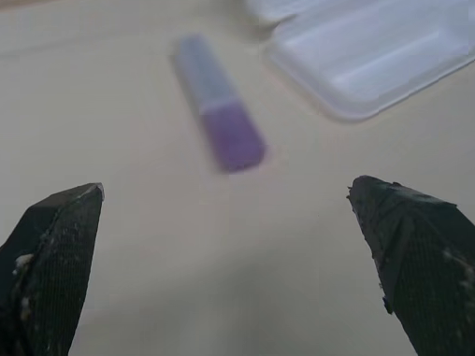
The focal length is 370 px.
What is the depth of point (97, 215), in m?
0.098
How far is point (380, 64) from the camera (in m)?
0.258
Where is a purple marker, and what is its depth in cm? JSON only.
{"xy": [235, 140], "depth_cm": 20.4}
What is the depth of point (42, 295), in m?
0.064
